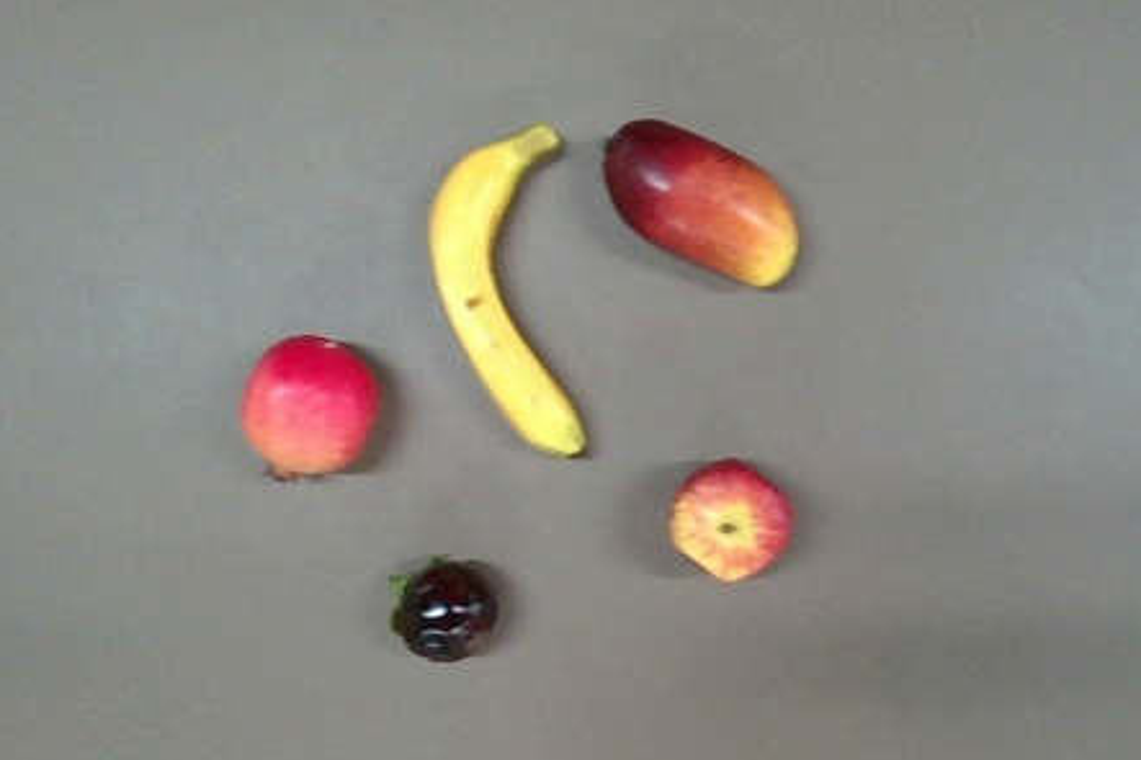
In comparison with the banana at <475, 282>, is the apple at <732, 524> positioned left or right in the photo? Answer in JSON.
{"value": "right"}
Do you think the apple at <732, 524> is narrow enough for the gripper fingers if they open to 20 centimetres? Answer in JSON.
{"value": true}
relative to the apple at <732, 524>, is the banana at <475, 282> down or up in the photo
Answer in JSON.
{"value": "up"}
